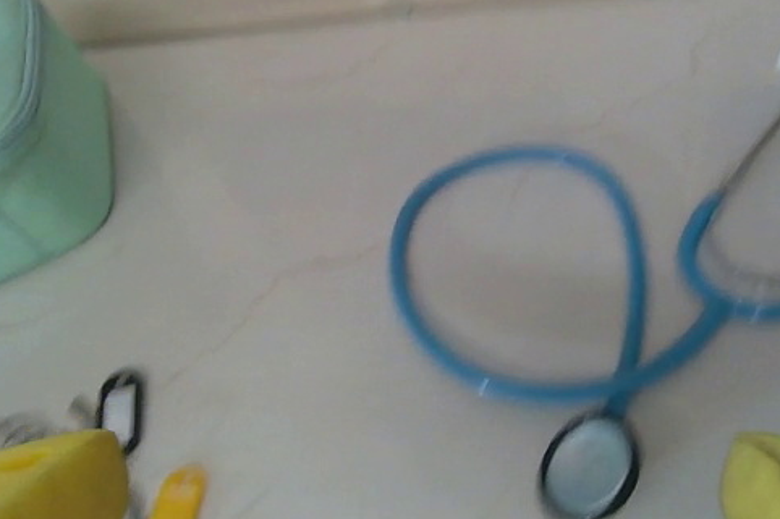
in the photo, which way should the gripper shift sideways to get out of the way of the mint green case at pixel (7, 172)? right
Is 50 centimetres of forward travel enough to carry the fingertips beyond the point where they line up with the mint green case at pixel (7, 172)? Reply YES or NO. YES
